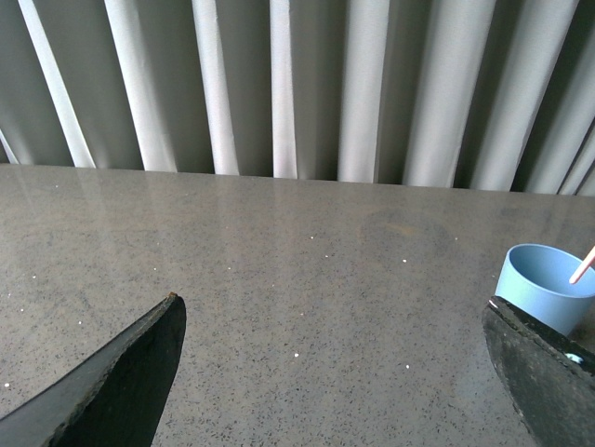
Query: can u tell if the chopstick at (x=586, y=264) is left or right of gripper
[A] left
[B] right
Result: B
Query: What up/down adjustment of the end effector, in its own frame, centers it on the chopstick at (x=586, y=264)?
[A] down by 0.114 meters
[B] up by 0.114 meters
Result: A
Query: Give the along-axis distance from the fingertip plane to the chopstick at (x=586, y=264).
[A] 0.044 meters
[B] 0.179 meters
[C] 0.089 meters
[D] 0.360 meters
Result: B
